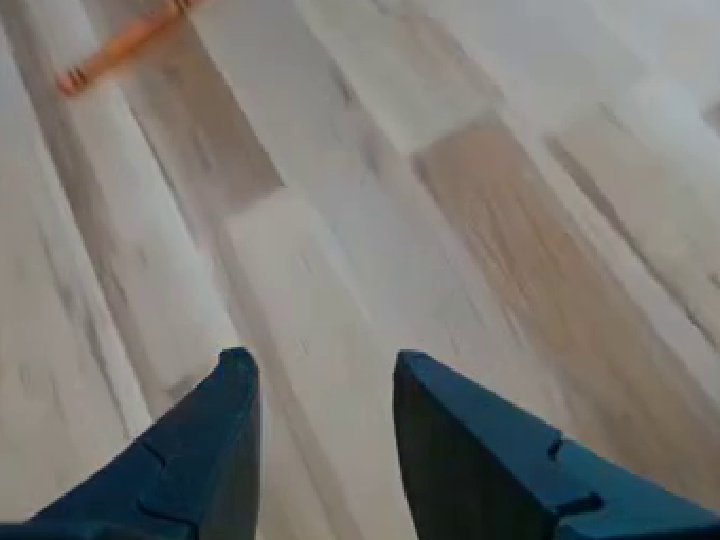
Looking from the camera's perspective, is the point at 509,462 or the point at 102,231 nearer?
the point at 509,462

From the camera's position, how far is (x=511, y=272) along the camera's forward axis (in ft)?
0.801

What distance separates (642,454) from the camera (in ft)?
0.716

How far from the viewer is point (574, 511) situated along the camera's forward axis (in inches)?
2.49

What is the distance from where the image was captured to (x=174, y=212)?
27.9 cm

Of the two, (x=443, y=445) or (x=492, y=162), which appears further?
(x=492, y=162)

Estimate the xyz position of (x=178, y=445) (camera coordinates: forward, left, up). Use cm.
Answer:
(7.0, 1.9, -1.8)

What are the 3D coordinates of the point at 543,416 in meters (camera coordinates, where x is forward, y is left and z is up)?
(0.227, -0.057, -0.046)

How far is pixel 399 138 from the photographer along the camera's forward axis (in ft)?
0.886

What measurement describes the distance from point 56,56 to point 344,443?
23.8 centimetres

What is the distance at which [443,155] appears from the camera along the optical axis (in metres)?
0.264

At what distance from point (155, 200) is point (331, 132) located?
0.261 feet

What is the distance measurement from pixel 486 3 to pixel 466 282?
0.118 m

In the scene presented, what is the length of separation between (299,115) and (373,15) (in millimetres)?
54

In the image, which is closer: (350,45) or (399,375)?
(399,375)

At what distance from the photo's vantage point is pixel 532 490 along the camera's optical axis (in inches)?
2.62

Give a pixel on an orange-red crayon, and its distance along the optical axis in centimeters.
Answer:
(136,30), 31.5 centimeters

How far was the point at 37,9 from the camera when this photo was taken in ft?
1.109
